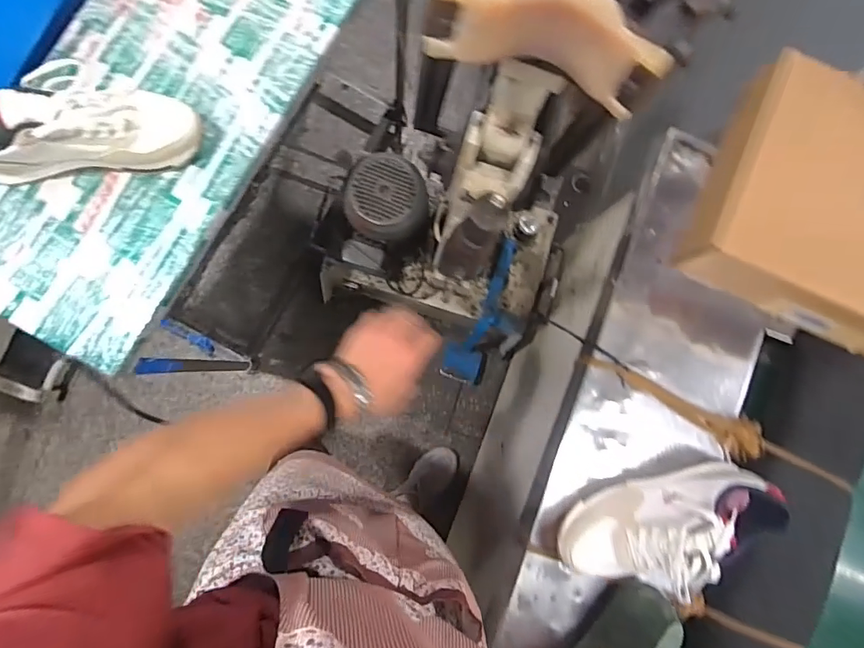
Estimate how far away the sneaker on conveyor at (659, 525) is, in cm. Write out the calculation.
Endpoints: (560, 560), (788, 510)
Real size ≈ 30.5 cm
Size in pixels = √((788 - 560)² + (560 - 510)²) = 233 px
Focal length ≈ 490 px
Distance = focal length · real size / size in pixels = 490 · 30.5 / 233 = 64.1 cm
